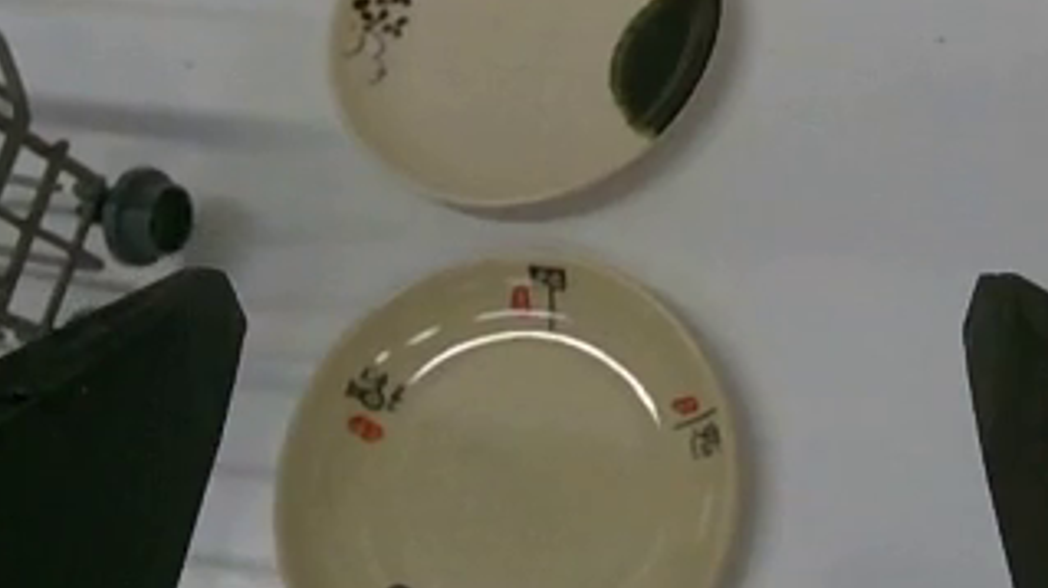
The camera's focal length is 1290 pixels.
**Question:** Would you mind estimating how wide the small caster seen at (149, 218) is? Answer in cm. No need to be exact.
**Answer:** 3

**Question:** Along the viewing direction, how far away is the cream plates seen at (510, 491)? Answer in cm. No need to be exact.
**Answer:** 42

